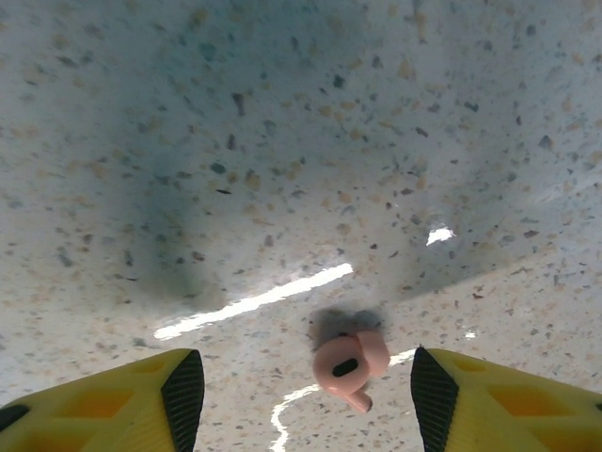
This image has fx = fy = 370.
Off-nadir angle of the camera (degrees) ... 26
